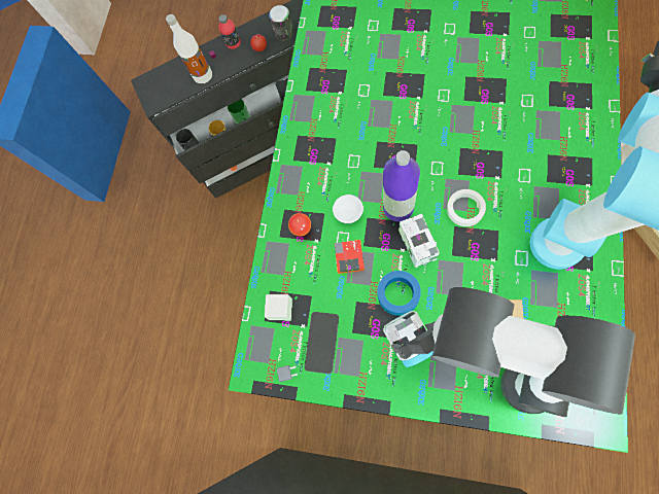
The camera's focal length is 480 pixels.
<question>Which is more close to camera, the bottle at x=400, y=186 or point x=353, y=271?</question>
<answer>bottle at x=400, y=186</answer>
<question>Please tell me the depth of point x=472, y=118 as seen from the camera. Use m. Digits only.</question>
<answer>1.43</answer>
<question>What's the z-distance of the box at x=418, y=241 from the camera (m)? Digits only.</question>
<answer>1.27</answer>
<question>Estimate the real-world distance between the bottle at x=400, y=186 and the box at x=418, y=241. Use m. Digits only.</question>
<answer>0.19</answer>
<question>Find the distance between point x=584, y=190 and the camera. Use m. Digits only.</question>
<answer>1.33</answer>
